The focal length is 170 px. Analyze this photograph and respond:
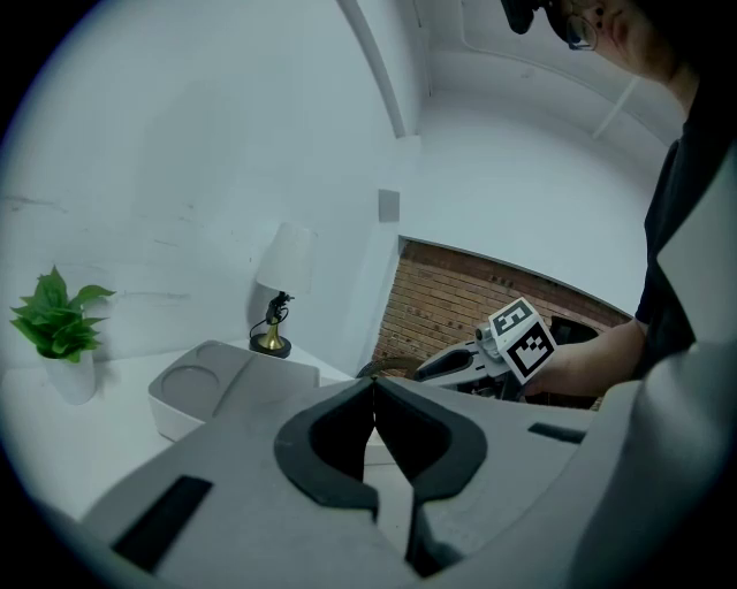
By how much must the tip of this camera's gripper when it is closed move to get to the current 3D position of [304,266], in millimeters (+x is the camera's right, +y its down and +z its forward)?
(-186, -128, 346)

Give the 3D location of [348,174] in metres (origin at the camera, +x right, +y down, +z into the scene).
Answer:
(-0.103, -0.575, 0.739)

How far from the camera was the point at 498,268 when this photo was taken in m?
1.123

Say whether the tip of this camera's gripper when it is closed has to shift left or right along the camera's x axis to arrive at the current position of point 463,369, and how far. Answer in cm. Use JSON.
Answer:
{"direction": "right", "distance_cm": 12.1}

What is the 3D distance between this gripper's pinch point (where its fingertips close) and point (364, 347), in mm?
1203

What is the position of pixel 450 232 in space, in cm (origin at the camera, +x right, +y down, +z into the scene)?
(55.3, -41.6, 109.4)

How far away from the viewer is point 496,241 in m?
0.995

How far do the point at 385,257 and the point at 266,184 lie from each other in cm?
87.3

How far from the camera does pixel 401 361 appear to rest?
1.081 m

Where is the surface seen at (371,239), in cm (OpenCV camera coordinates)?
(1.0, -38.2, 120.2)

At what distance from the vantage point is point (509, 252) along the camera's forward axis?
3.178 ft

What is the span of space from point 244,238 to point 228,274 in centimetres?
11.0

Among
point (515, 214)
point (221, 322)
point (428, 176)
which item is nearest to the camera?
point (221, 322)

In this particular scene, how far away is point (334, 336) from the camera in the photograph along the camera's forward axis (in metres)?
1.102

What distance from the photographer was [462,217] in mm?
1063

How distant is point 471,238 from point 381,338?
1.019 m

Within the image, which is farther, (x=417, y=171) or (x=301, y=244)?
(x=417, y=171)

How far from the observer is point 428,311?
129.5cm

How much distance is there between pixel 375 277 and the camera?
3.928ft

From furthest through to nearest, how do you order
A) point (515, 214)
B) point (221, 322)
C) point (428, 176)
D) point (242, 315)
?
point (428, 176)
point (515, 214)
point (242, 315)
point (221, 322)

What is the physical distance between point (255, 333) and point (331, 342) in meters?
0.610

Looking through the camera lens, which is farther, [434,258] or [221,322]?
[434,258]

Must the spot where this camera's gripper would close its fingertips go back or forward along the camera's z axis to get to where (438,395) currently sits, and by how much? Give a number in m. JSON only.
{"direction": "back", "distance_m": 0.031}

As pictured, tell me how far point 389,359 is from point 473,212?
1160mm

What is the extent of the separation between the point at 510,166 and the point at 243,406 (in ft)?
6.017

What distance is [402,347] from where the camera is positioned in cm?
135.9

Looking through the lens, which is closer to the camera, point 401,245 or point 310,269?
point 310,269
